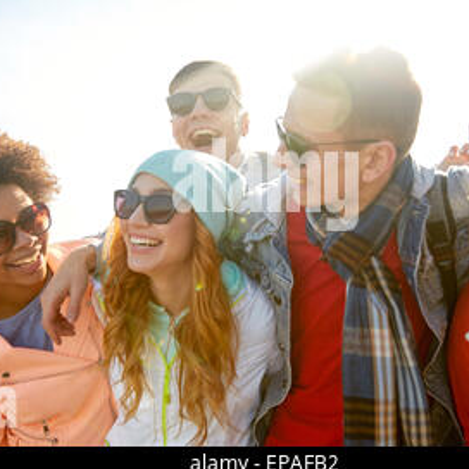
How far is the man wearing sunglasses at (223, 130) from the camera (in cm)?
153.8
